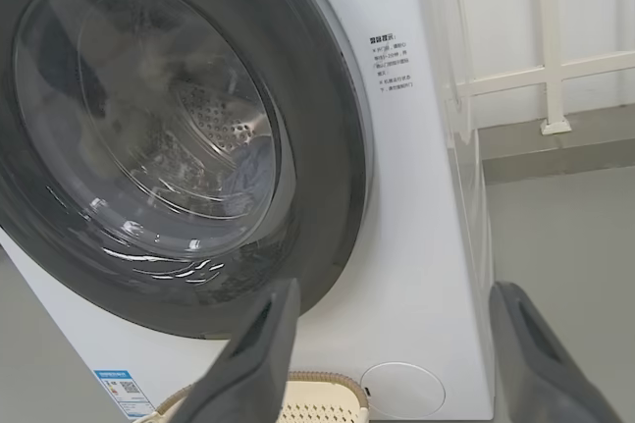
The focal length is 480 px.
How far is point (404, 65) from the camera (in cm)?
39.1
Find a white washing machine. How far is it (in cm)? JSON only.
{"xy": [159, 40], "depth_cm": 43.5}
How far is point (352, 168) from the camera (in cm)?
39.8
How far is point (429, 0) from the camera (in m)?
0.38
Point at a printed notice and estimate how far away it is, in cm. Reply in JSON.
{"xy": [391, 60], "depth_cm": 39.1}
